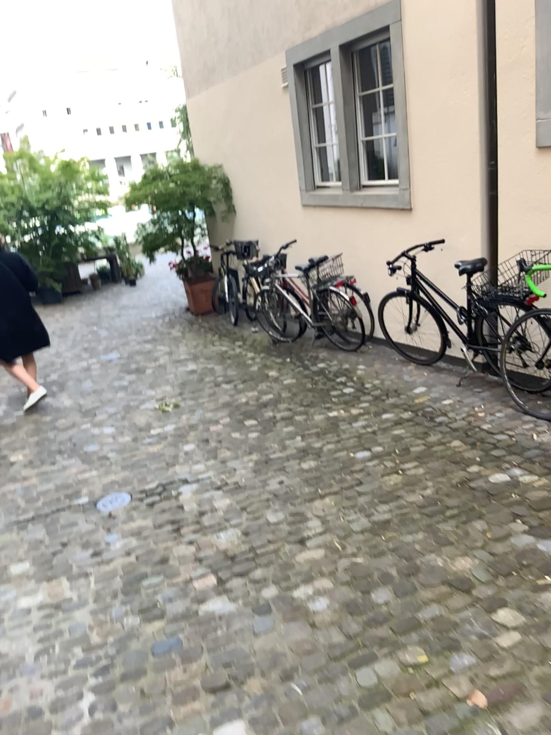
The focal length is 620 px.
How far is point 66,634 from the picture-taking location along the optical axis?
2.35 metres

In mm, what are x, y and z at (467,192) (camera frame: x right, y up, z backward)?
(1396, 1204, -4438)

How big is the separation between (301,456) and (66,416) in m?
2.27

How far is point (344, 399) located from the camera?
182 inches

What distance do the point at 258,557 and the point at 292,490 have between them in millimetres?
601

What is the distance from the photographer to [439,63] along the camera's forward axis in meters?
4.43

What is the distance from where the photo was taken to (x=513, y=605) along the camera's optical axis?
218 cm

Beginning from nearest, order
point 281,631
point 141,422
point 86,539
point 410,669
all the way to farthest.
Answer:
point 410,669, point 281,631, point 86,539, point 141,422

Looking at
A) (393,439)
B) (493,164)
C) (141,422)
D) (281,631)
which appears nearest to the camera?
(281,631)

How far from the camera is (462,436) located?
3672 mm

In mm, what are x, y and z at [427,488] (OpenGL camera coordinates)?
(769, -645, -3086)

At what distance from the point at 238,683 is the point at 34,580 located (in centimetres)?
119

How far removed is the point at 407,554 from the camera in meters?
2.56

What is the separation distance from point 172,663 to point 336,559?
79 cm

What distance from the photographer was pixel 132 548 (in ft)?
9.49

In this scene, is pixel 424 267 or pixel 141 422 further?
pixel 424 267

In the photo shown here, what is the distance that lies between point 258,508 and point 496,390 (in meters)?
2.11

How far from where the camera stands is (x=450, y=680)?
1895 mm

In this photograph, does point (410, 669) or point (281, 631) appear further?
point (281, 631)

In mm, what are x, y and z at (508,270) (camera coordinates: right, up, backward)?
(1606, 615, -4227)

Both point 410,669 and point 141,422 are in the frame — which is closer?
point 410,669

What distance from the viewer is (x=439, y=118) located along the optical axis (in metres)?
4.53

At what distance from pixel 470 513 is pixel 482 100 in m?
2.81
